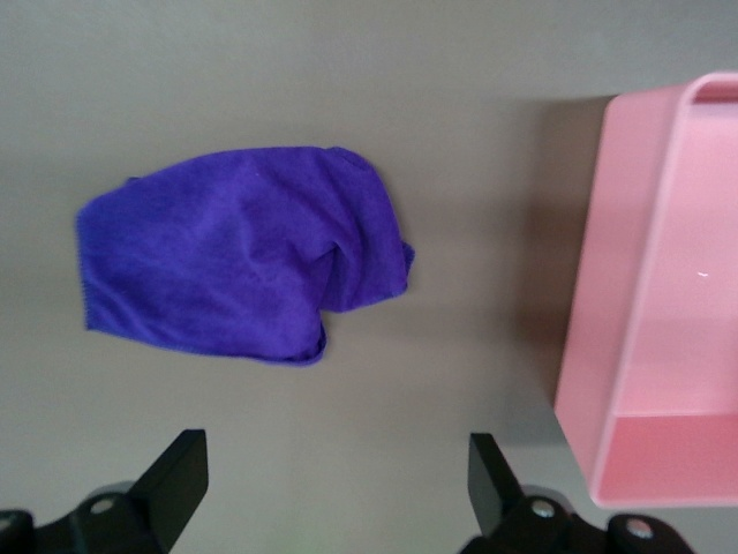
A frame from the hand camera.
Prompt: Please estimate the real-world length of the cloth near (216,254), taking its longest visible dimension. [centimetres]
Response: About 28.2 centimeters, I think.

